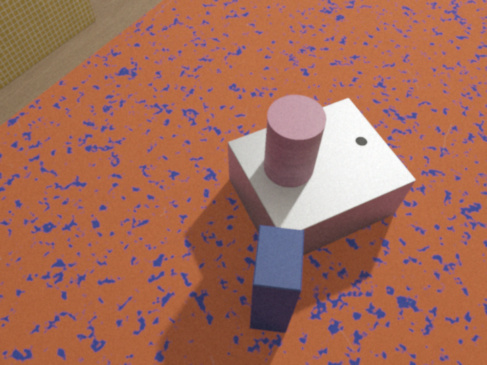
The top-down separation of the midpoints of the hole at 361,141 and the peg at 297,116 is 7 centimetres.
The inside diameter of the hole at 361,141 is 1 centimetre.
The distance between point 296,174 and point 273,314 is 10 centimetres.
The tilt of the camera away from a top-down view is 33°.
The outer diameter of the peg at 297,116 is 4 centimetres.
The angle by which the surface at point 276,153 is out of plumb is 0°.
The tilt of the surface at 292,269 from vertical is 90°.
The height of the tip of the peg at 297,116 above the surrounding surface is 6 centimetres.
